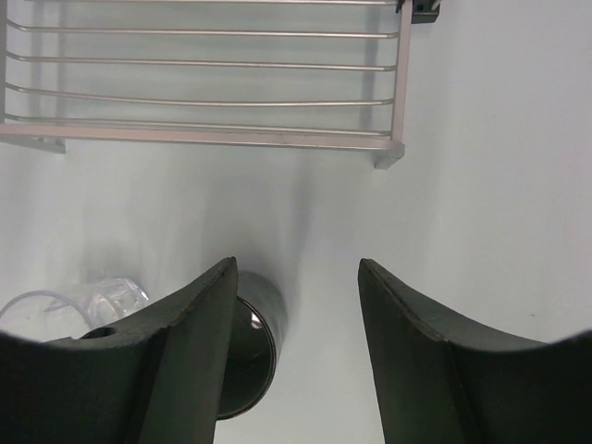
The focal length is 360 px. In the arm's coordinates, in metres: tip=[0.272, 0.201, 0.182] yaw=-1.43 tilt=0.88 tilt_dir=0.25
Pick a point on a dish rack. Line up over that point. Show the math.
Dish rack: at (200, 119)
Where the gripper would land: (324, 240)
Offset right in the image ≈ -0.107 m
Offset up in the image ≈ 0.106 m
Image right, in the arm's axes = (cos(yaw), sin(yaw)) = (cos(-1.43), sin(-1.43)) = (0.140, -0.990)
Image up, in the arm's axes = (-sin(yaw), cos(yaw)) = (0.990, 0.140)
Move = offset right * image right + offset up * image up = -0.107 * (0.140, -0.990) + 0.106 * (0.990, 0.140) = (0.090, 0.121) m
Goal = tip + move = (0.272, 0.201) + (0.090, 0.121) = (0.362, 0.322) m
Distance to move = sqrt(0.090^2 + 0.121^2) = 0.151 m
Lined up before the move (within 0.02 m)? 0.151 >= 0.02, so no
